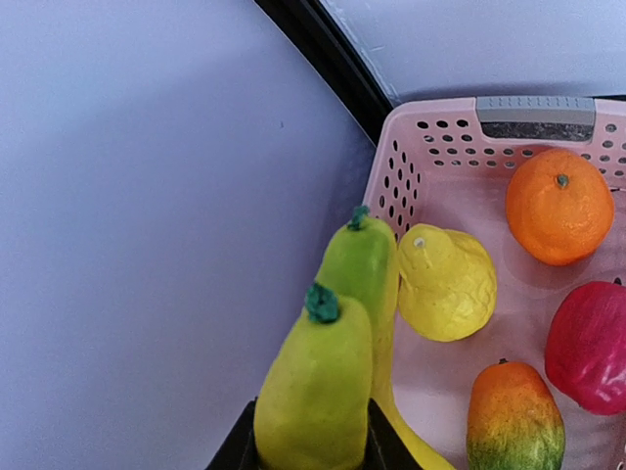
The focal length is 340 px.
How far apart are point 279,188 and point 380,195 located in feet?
0.224

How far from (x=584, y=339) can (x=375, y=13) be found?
265 mm

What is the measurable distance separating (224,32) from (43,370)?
211mm

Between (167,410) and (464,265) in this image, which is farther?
(464,265)

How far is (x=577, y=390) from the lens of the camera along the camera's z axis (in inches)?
4.86

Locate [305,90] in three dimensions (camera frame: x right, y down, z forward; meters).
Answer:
(0.001, -0.116, 0.252)

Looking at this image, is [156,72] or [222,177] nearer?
[156,72]

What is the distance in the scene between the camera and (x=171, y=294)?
0.155 meters

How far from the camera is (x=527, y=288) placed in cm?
20.0

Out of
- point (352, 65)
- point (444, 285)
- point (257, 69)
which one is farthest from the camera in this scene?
point (352, 65)

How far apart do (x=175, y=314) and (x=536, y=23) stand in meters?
0.320

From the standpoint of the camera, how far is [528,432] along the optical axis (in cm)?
12.7

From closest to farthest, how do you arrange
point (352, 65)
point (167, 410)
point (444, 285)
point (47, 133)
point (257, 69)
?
point (47, 133) → point (167, 410) → point (444, 285) → point (257, 69) → point (352, 65)

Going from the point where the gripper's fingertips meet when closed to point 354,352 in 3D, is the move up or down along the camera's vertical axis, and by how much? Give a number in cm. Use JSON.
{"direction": "up", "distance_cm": 3.2}

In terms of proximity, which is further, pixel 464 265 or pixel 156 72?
pixel 464 265

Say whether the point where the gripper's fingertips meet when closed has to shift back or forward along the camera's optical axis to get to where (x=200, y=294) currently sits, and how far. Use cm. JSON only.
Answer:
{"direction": "forward", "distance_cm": 7.7}

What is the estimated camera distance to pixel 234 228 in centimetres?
19.2

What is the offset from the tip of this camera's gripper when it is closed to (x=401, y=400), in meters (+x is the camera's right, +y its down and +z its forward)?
(0.070, 0.069, 0.131)

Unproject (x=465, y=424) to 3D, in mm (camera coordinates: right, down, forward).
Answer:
(112, 131, 190)

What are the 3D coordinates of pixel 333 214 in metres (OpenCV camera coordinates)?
(0.023, -0.018, 0.275)

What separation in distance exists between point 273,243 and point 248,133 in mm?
72

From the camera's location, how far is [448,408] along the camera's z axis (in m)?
0.202

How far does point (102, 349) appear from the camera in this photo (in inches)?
4.81

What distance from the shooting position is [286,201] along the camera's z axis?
23.0 centimetres

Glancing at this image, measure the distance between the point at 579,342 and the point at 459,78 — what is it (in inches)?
9.50

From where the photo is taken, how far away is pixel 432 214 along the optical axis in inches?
10.40

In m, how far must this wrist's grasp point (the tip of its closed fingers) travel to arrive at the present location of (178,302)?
0.095
